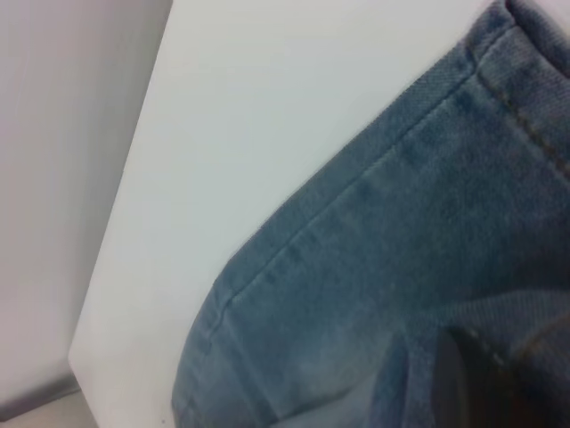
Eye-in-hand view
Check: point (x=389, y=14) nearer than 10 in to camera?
Yes
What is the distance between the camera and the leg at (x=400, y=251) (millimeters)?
~200 mm
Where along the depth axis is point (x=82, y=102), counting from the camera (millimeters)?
~358 mm
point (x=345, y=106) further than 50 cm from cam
No
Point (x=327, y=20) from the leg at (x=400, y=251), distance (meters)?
~0.087 m
